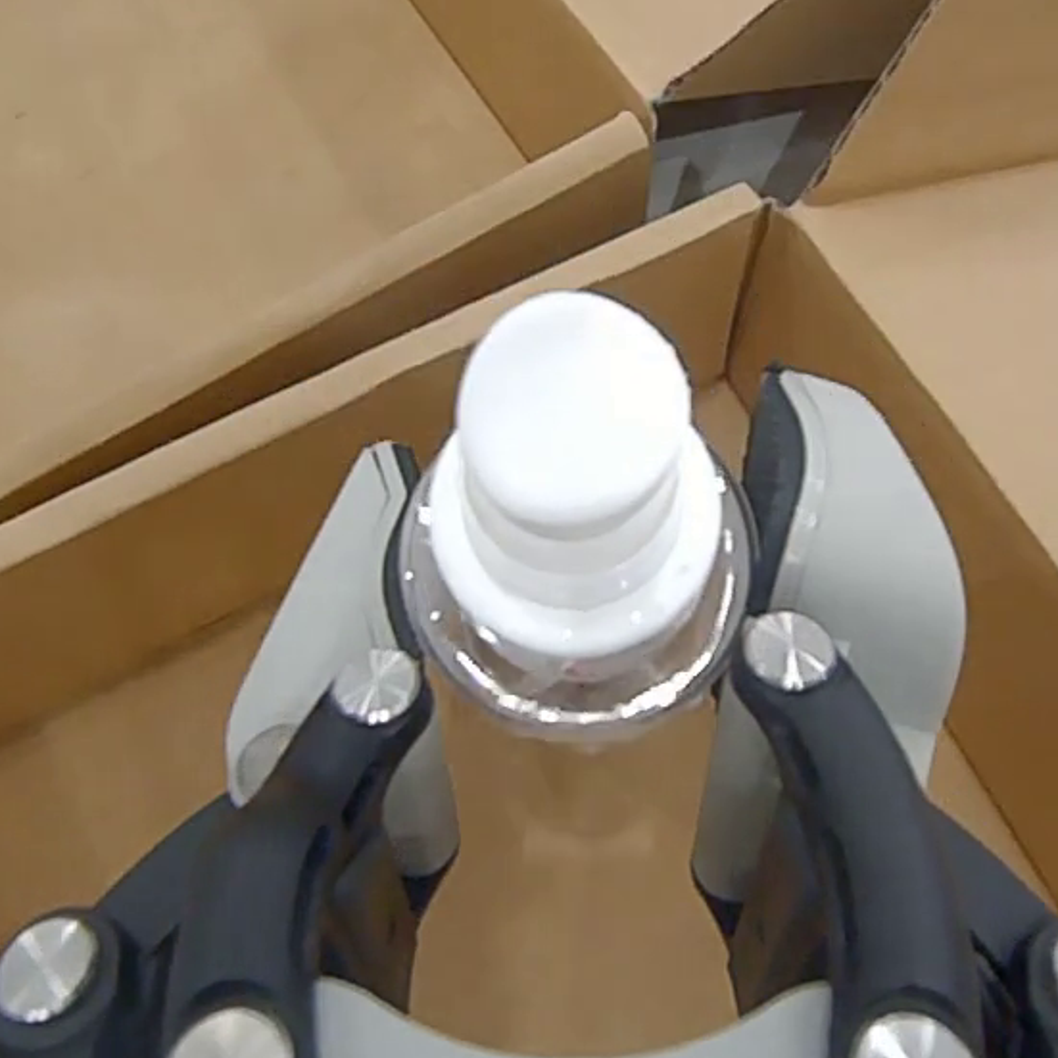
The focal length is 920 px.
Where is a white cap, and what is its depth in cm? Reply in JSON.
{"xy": [573, 505], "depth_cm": 7.4}
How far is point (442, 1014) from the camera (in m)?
0.185
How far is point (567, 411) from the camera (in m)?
0.076
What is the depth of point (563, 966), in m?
0.188
